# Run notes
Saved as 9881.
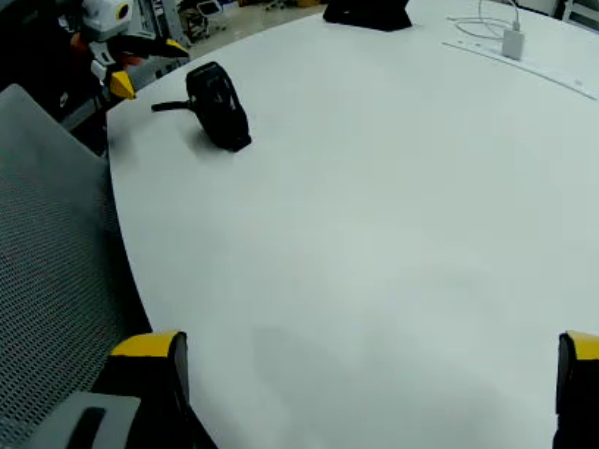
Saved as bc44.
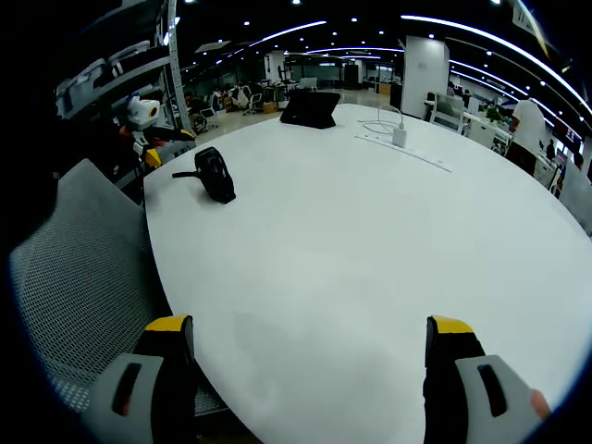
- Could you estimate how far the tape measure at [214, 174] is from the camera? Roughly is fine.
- 12 inches.
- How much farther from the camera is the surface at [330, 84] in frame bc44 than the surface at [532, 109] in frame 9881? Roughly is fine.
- 190 inches.
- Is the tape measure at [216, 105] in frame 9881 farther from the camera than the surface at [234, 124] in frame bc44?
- Nope.
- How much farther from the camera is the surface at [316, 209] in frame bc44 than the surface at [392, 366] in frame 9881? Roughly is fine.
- 5 inches.
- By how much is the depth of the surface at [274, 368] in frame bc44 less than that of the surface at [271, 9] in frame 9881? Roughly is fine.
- 156 inches.
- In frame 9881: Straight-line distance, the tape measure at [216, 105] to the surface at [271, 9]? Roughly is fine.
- 197 inches.
